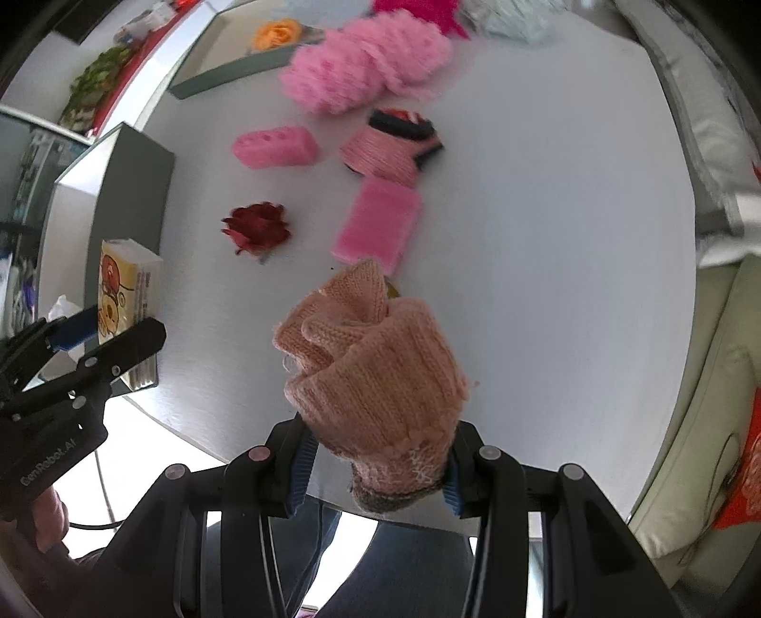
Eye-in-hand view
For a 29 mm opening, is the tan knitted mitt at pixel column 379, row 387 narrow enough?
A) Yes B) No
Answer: B
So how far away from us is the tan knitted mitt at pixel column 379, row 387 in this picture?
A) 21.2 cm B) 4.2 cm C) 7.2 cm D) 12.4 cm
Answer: C
